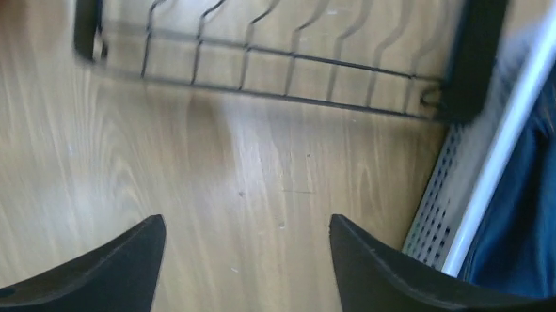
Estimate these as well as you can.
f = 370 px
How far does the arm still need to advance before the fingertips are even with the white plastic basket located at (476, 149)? 115 millimetres
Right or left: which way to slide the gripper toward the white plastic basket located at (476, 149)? Right
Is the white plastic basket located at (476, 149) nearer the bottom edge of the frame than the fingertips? No
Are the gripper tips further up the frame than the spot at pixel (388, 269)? Yes
